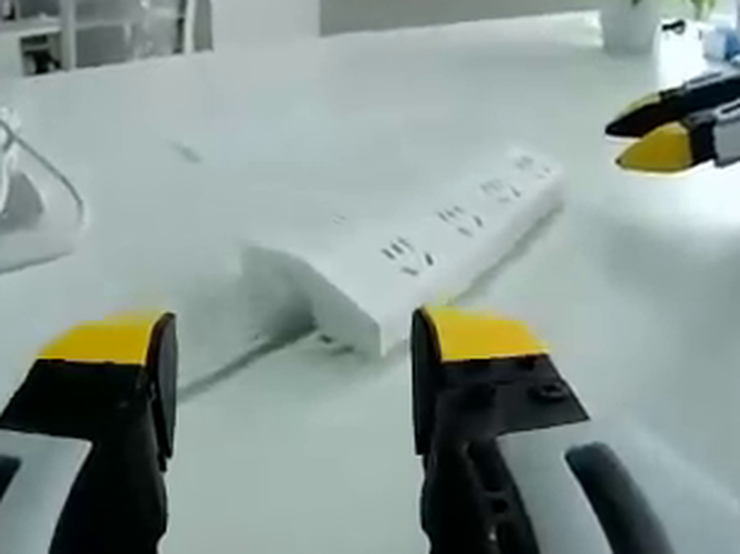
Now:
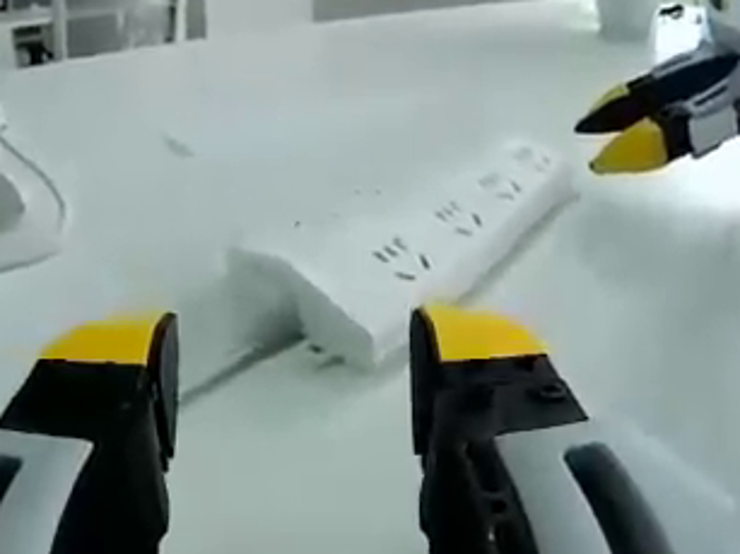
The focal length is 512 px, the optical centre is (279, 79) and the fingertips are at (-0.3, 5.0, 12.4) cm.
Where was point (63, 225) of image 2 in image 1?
[82, 224]
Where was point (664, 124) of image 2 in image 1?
[690, 128]
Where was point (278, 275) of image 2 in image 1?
[291, 270]
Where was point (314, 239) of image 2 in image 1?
[323, 239]
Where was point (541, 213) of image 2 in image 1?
[540, 216]
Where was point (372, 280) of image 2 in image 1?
[379, 275]
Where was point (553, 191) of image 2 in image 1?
[551, 197]
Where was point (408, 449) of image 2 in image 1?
[410, 448]
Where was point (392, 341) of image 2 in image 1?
[398, 333]
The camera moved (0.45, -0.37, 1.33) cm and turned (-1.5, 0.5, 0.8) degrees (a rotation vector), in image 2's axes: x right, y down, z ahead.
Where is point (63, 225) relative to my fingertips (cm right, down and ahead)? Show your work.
In image 1: (82, 224)
Lens distortion: too large to triangulate
Depth: about 26.9 cm
Right of the camera: about -12.5 cm
Down from the camera: about 8.4 cm
Offset = (right, down, depth) - fingertips = (-12.5, 8.4, 26.9) - (-0.3, 5.0, 12.4) = (-12.2, 3.4, 14.5) cm
If I closed now, would that point be between the fingertips? no
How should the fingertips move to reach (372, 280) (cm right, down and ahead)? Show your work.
In image 1: (379, 275)
Lens distortion: large, but it mostly cancels out here
Without the rotation = (379, 275) rotated by (1.5, -0.5, -0.8) degrees = (376, 258)
Shift in y = 258 - 280 = -22 px
Pixels from centre = 258 - 79 = 179 px
Depth = (focal length * move down - pixels from centre * move ahead) / shift = (512 * (-0.37) - 179 * 1.33) / (-22) = (-189.44 - 238.07) / (-22) = -427.51 / (-22) = 19.4 cm
Right of the camera: about 3.8 cm
Down from the camera: about 8.2 cm
Offset = (right, down, depth) - fingertips = (3.8, 8.2, 19.4) - (-0.3, 5.0, 12.4) = (4.1, 3.2, 7.0) cm
If I closed now, would that point be between the fingertips? no
